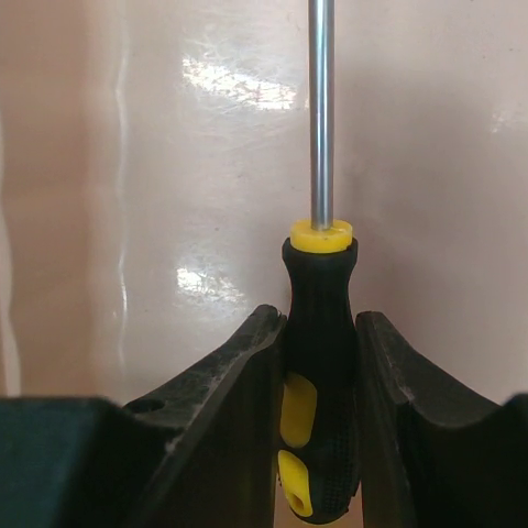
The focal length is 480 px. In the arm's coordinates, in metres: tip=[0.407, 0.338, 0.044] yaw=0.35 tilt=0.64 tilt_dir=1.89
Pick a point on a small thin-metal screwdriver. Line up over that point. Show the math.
Small thin-metal screwdriver: at (319, 286)
Going straight down, the gripper lands at: (321, 320)
Gap right in the picture ≈ -0.001 m
Gap up in the picture ≈ 0.018 m
Picture right, in the arm's axes = (cos(yaw), sin(yaw)) = (cos(0.35), sin(0.35)) = (0.939, 0.343)
Picture up, in the arm's axes = (-sin(yaw), cos(yaw)) = (-0.343, 0.939)
Move = gap right * picture right + gap up * picture up = -0.001 * (0.939, 0.343) + 0.018 * (-0.343, 0.939) = (-0.007, 0.017) m
Target = tip + move = (0.407, 0.338) + (-0.007, 0.017) = (0.400, 0.355) m
Length of the move = sqrt((-0.007)^2 + 0.017^2) = 0.018 m
Lined up to begin with (within 0.02 m)? 0.018 < 0.02, so yes
